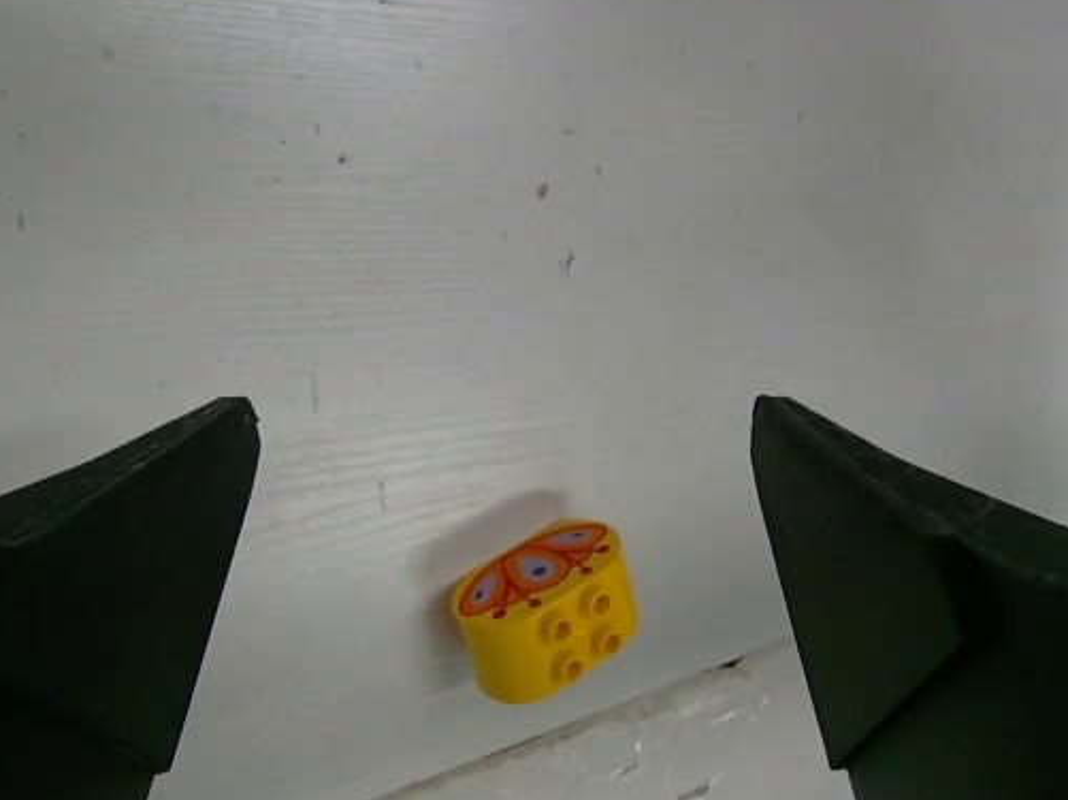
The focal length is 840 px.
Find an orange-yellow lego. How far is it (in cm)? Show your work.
Location: (546, 611)
Opposite edges: (474, 654), (625, 566)
Size in the image = sqrt((625 - 474)^2 + (654 - 566)^2) = 175 px
Actual size: about 5.7 cm
Distance = focal length * actual size / size in the image = 840 * 5.7 / 175 = 27.4 cm
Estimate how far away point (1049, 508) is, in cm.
51.0
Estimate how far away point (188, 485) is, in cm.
12.3
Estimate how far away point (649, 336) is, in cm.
31.8
